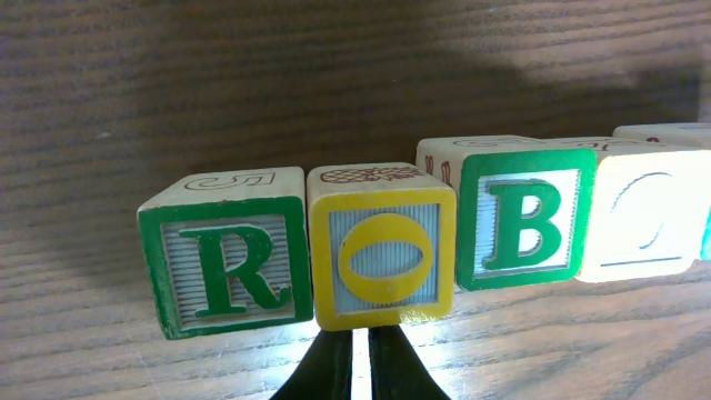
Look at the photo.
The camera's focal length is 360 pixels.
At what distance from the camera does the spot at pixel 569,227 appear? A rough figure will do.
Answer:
About 8 centimetres from the camera.
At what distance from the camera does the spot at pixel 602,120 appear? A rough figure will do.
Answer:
About 11 centimetres from the camera.
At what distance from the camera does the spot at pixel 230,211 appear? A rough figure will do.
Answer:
About 7 centimetres from the camera.
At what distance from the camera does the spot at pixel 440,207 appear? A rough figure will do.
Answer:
About 7 centimetres from the camera.
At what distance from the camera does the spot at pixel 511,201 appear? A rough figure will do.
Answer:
About 7 centimetres from the camera.
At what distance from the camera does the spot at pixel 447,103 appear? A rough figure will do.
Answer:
About 10 centimetres from the camera.
